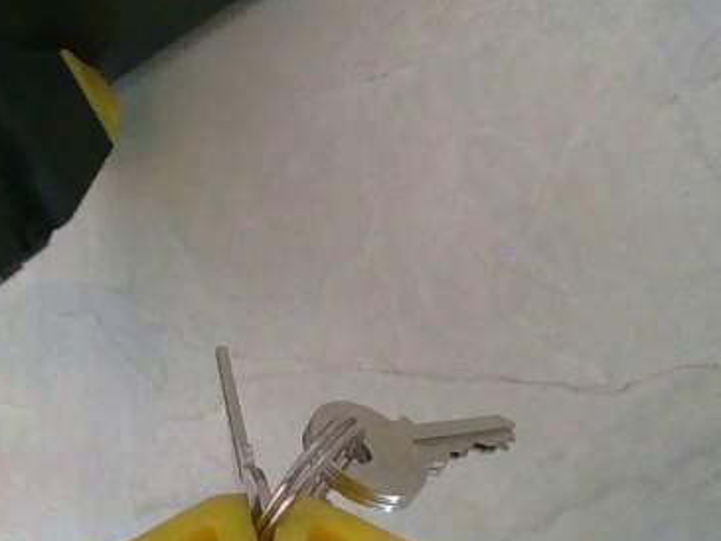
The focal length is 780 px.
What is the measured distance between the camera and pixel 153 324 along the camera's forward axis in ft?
0.948

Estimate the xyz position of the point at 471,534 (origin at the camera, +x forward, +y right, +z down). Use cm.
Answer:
(19.1, 2.6, 6.3)

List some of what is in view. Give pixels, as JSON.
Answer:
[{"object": "key", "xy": [228, 405]}]

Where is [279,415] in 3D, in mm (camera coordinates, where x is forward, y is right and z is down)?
(238, -25, 44)

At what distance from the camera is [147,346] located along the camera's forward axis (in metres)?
0.290

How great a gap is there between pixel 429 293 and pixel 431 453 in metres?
0.095

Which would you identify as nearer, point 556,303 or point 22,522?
point 556,303

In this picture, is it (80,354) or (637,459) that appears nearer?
(637,459)

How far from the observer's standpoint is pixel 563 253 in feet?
0.583

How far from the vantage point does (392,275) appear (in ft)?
0.691

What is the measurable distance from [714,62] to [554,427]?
0.267 ft

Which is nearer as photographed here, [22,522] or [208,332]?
[208,332]

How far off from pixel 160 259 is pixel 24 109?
8.3 cm

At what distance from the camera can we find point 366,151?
0.218m

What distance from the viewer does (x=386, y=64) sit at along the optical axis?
0.214 metres

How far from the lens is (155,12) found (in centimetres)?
24.3

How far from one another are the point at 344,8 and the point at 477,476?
0.134 m

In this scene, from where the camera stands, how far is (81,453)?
0.323m
